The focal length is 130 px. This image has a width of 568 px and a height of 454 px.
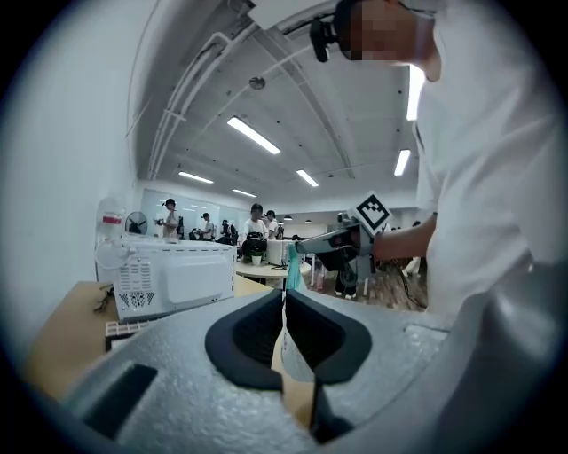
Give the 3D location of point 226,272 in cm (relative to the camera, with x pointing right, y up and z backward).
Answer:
(-24.1, -20.6, -51.7)

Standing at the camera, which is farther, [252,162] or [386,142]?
[252,162]

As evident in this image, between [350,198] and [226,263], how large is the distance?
214.08 inches

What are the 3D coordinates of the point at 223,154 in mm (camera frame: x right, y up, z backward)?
(-2138, 2419, -4142)

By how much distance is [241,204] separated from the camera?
20.317 ft

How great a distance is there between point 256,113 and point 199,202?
4.044m

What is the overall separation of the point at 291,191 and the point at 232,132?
361.4 centimetres

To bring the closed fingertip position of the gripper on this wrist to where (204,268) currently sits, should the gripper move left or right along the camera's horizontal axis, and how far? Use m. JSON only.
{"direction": "left", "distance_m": 0.297}

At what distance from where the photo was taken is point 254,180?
646.4cm

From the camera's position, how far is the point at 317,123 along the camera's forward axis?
269.7 centimetres

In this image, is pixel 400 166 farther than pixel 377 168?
No

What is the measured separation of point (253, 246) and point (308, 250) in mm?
1314

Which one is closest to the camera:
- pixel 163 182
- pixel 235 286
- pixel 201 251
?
pixel 201 251

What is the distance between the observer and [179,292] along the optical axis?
0.344 m

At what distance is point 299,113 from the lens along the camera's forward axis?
96.16 inches

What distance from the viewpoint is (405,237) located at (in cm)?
21.1

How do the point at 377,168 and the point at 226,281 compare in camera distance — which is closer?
the point at 226,281

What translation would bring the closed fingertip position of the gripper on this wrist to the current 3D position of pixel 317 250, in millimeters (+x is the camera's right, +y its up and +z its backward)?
(55, 2, -140)

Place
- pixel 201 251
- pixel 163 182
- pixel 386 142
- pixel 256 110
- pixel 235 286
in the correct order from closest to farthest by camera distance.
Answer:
1. pixel 201 251
2. pixel 235 286
3. pixel 256 110
4. pixel 386 142
5. pixel 163 182

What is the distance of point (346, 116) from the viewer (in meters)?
2.236

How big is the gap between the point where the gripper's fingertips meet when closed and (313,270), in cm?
308.5

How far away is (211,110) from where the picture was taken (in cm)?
225.9

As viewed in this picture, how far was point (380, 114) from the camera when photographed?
1955 millimetres

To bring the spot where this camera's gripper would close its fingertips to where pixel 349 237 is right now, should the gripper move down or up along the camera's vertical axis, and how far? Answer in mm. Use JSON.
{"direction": "up", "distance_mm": 28}

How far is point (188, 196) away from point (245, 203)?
256.8cm

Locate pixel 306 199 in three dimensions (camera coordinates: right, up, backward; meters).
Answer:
(0.983, 1.057, -5.827)

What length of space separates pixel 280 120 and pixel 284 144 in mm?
912
